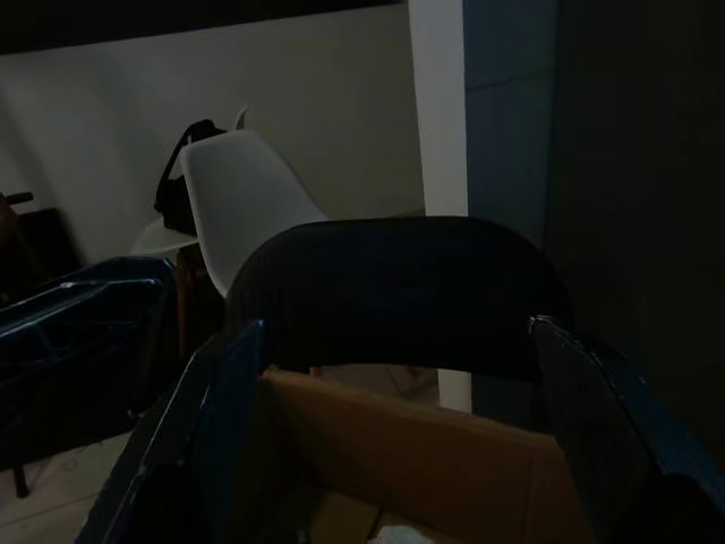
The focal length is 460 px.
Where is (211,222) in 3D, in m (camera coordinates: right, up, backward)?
(-0.363, 0.098, -1.108)

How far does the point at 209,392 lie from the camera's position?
7.6 centimetres

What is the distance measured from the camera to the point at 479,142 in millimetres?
577

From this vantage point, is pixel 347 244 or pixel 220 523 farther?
pixel 347 244

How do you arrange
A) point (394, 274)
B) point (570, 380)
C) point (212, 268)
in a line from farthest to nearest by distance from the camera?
point (212, 268)
point (394, 274)
point (570, 380)

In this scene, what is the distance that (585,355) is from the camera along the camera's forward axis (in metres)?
0.084

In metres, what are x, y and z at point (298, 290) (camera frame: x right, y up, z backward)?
(-0.074, -0.031, -0.536)

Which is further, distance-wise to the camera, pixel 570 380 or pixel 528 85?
pixel 528 85

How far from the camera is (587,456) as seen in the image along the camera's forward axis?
82 mm

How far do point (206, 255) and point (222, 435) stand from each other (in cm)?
106.9

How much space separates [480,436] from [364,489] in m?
0.179

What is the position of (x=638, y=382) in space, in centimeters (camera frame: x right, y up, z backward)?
(4.6, -2.0, -7.6)

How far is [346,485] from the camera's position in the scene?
0.528 meters

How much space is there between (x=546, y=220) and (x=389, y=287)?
28.1cm

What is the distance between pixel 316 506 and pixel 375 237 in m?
0.328

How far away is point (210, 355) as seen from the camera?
85mm

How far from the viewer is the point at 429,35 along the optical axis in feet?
1.952

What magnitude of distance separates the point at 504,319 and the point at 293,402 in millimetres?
249

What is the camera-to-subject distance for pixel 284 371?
0.537 m

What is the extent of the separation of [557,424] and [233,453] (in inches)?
2.53

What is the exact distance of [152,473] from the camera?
0.064 m

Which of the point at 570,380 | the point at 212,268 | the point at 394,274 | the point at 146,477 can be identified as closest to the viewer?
the point at 146,477

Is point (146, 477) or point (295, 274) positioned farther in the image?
point (295, 274)
